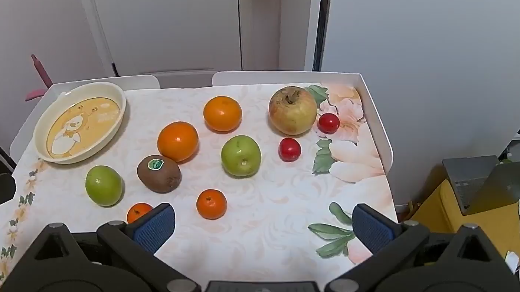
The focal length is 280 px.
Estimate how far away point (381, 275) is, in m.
0.06
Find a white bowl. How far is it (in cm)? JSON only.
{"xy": [81, 94], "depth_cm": 47.7}
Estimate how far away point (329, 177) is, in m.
0.38
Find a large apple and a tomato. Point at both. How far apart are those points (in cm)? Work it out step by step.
Large apple: pixel (291, 107), depth ≈ 39.0 cm
Tomato: pixel (290, 149), depth ≈ 38.4 cm
Gap across the image ≈ 5.9 cm
Depth gap = 39.0 - 38.4 = 0.6 cm
Distance = sqrt(gap across the image^2 + depth gap^2) = sqrt(5.9^2 + 0.6^2) = 5.9 cm
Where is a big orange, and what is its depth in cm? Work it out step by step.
Pixel: (178, 138)
Edges: (160, 131), (196, 149)
Apparent span = sqrt((196 - 160)^2 + (149 - 131)^2) = 40 px
True span ≈ 5.7 cm
Distance = focal length * true span / apparent span = 280 * 5.7 / 40 = 39.9 cm
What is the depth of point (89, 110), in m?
0.46
